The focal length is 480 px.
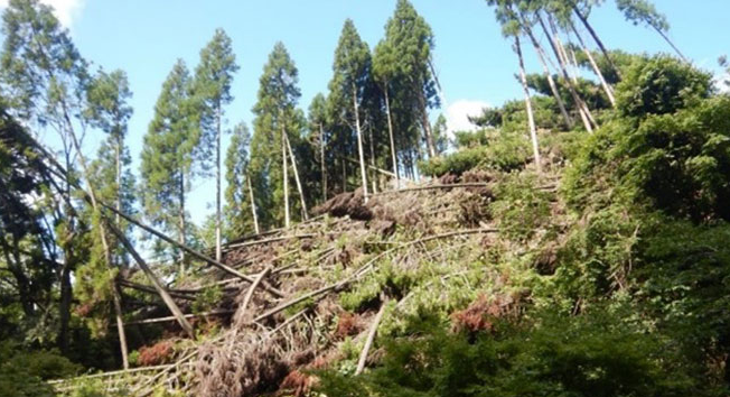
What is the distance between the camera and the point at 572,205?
9362mm

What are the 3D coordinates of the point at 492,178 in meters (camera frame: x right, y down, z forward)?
(3.58, -0.55, 13.35)

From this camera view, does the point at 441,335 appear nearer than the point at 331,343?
Yes

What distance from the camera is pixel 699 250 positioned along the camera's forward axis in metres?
6.11

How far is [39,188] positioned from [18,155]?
3.37 feet

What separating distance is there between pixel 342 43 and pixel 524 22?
9.11 meters

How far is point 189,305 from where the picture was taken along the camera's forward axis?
40.2ft

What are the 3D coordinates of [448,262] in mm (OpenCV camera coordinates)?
(1786, 1377, 10160)

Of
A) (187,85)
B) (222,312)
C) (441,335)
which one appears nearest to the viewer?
(441,335)

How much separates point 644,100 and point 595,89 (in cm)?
1582

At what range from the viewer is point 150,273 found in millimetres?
10913

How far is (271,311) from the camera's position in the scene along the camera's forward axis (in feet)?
32.0

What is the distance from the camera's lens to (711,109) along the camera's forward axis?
7.65 m

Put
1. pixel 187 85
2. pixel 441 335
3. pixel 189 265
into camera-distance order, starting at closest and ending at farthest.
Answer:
pixel 441 335, pixel 189 265, pixel 187 85

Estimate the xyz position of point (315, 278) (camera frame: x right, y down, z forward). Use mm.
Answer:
(-1176, 1893, 11255)

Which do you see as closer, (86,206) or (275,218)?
(86,206)

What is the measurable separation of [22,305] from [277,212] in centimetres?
1212

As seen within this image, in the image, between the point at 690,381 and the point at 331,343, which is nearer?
the point at 690,381

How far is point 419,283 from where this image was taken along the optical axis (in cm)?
960

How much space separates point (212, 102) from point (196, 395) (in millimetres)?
13492

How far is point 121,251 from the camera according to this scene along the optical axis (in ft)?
39.4

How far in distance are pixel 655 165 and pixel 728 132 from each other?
117 centimetres

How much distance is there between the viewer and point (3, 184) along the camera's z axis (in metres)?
12.6
